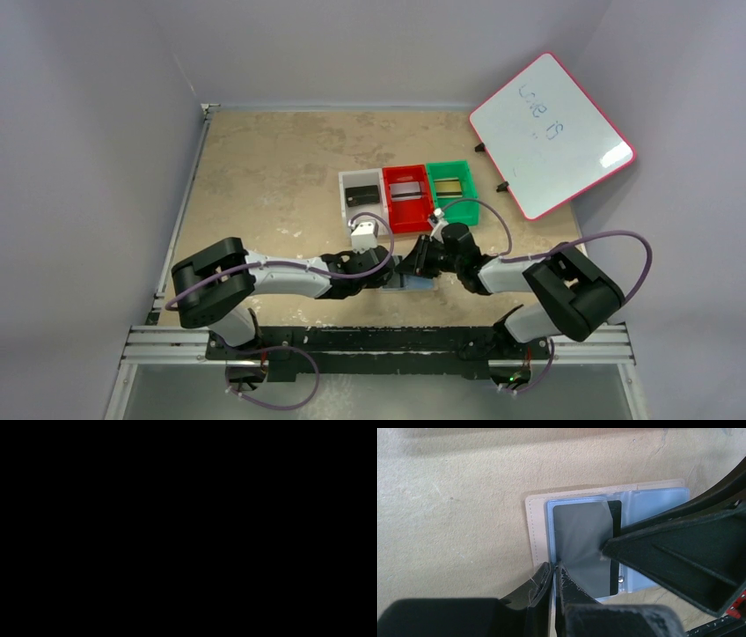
With the gripper as reference, the black card located at x=581, y=541 sits to the right.
From the hand's current position, the card holder located at x=531, y=528 is to the left.
